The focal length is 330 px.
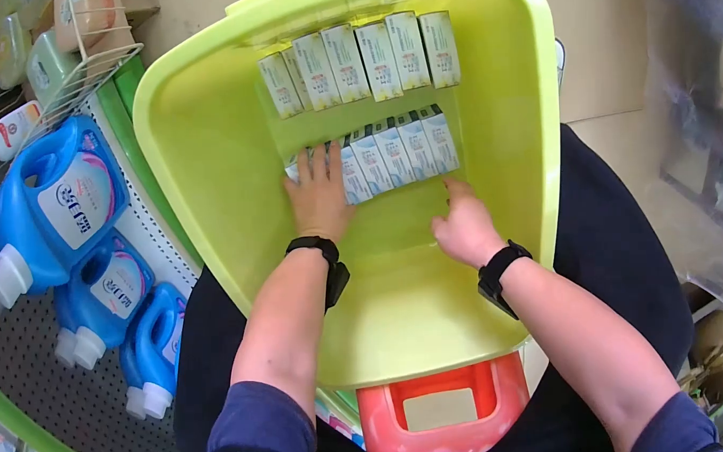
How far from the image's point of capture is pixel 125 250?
17.99 inches

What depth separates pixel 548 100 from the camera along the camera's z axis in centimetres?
23.3

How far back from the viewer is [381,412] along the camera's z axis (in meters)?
0.456

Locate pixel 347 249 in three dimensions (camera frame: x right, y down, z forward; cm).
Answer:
(-2.8, 4.7, 67.6)

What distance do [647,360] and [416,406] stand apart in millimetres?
1348

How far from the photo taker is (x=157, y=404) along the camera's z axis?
40.3 centimetres

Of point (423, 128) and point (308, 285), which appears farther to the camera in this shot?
point (423, 128)

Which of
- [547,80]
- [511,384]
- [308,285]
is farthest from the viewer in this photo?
[511,384]

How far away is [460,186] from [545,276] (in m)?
0.170

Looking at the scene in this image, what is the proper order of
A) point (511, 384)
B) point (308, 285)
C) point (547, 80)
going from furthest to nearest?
point (511, 384), point (308, 285), point (547, 80)

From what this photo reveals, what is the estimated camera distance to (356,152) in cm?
48.4

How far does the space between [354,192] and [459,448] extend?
0.431 meters

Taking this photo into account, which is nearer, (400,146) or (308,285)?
(308,285)

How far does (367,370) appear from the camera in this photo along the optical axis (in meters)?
0.472

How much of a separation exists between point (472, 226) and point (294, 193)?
26.2 cm

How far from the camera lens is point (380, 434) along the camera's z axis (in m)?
0.430

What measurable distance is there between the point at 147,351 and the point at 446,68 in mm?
604

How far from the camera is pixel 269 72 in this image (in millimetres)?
414

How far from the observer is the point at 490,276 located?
32.5cm

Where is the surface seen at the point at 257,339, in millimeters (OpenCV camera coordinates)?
(-96, 100, 273)

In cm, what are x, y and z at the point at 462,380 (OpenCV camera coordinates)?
(23.1, 36.4, 68.8)

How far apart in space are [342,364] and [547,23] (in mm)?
520

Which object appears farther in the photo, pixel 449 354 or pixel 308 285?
pixel 449 354
